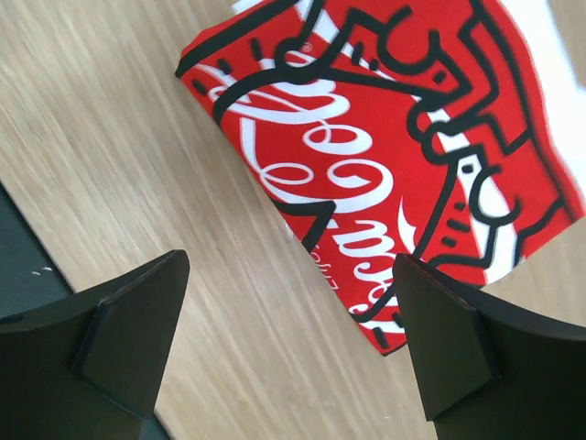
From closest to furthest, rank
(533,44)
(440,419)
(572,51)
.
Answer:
(440,419), (533,44), (572,51)

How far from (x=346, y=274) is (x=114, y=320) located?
15.8 cm

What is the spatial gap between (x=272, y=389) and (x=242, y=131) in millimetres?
185

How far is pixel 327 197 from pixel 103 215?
13.4 cm

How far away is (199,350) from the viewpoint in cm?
24.3

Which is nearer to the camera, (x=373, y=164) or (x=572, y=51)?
(x=373, y=164)

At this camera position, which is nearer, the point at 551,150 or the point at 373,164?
the point at 373,164

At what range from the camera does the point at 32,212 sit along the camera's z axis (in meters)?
0.205

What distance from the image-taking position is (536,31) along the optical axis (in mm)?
225

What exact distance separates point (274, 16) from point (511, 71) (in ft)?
0.505

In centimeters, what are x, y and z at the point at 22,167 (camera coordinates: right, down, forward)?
(-15.4, -2.9, 20.0)

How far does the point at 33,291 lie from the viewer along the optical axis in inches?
8.35

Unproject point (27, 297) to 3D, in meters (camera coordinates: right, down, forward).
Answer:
(-0.159, 0.046, 0.212)

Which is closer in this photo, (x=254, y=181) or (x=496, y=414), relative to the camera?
(x=496, y=414)

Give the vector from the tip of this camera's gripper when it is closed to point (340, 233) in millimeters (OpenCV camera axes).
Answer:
(30, -10, 67)

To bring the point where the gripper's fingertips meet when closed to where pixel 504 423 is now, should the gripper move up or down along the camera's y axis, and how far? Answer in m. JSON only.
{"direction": "down", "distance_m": 0.025}

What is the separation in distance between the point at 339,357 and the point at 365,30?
0.724 feet

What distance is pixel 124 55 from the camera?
200 mm

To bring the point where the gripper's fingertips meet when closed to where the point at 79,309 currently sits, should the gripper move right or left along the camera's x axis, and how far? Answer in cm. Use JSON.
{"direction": "left", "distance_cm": 4.8}

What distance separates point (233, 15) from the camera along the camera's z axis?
0.208 m

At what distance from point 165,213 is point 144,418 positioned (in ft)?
0.435

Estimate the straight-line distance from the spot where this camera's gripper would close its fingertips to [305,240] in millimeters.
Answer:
67

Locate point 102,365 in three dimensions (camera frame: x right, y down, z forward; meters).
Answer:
(-0.046, 0.035, 0.085)

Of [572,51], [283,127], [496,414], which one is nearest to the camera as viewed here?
[496,414]

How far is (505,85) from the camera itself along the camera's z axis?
22.7 cm

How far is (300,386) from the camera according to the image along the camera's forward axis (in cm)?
26.6

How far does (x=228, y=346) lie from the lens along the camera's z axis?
248 millimetres
